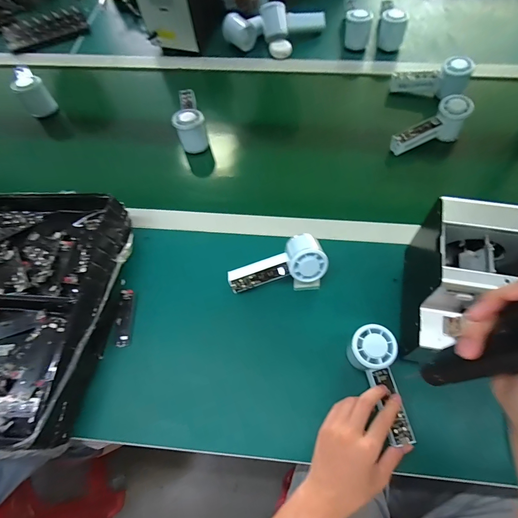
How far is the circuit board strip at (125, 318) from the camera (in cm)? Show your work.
Edge pixels: (128, 289), (121, 348)
Actual size ≈ 9.4 cm
Apparent size = √((128 - 121)² + (348 - 289)²) = 59 px
Focal length ≈ 320 px
Distance = focal length × actual size / apparent size = 320 × 9.4 / 59 = 51.0 cm
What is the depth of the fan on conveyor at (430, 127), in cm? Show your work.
Edge pixels: (394, 155), (470, 98)
Actual size ≈ 18.2 cm
Apparent size = √((470 - 394)² + (155 - 98)²) = 95 px
Distance = focal length × actual size / apparent size = 320 × 18.2 / 95 = 61.3 cm
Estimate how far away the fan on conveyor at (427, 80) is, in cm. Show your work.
Edge pixels: (389, 93), (474, 70)
Actual size ≈ 18.4 cm
Apparent size = √((474 - 389)² + (93 - 70)²) = 88 px
Distance = focal length × actual size / apparent size = 320 × 18.4 / 88 = 66.9 cm
